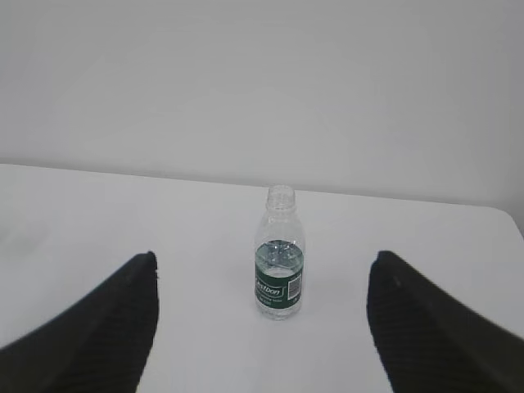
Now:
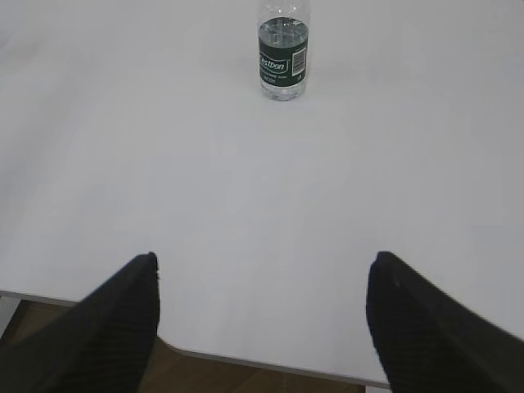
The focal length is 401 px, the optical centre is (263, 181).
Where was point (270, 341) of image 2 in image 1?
out of view
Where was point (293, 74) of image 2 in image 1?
[289, 298]
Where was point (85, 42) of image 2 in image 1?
[86, 242]
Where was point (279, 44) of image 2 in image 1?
[275, 273]
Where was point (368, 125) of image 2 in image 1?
[368, 357]
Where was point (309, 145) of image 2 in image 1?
[306, 381]
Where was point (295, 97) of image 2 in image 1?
[290, 316]
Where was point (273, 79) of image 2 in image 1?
[269, 302]
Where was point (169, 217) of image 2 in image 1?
out of view
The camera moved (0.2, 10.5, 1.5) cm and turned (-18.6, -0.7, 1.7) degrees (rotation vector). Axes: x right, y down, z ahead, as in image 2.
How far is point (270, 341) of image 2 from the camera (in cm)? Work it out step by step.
Match in image 1: out of view, so can't triangulate
Estimated depth ≈ 32.8 cm
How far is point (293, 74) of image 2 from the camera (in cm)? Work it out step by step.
Match in image 1: (289, 298)
Lens distortion: small
Corrected for the turn = (289, 298) rotated by (18.6, 0.7, -1.7) degrees = (294, 164)
Shift in y = 164 - 74 = 90 px
Pixels from centre = 164 - 181 = -17 px
Depth = (focal length × move down - pixels from centre × move ahead) / shift = (401 × 10.5 - (-17) × 1.5) / 90 = (4210.5 - (-25.5)) / 90 = 4236 / 90 = 47.1 cm
